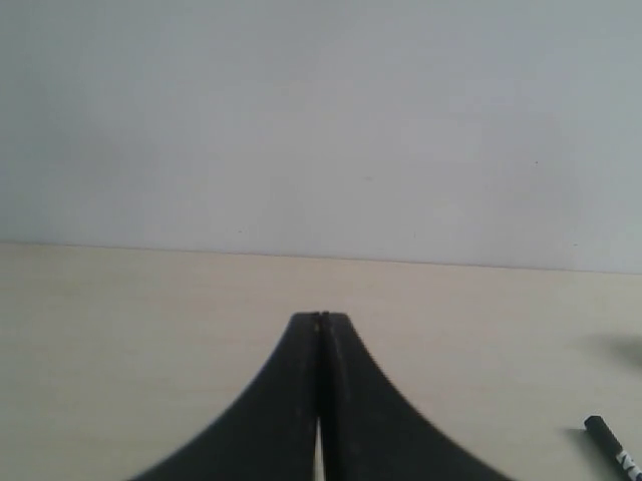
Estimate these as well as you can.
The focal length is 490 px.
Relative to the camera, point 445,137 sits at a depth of 0.641 metres.
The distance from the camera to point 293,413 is 0.075 metres.
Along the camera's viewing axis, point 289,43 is 0.577 metres out.
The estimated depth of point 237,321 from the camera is 0.539 metres.
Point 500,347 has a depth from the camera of 0.531 metres.
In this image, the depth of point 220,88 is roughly 0.595 metres.
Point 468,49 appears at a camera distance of 0.595 metres.
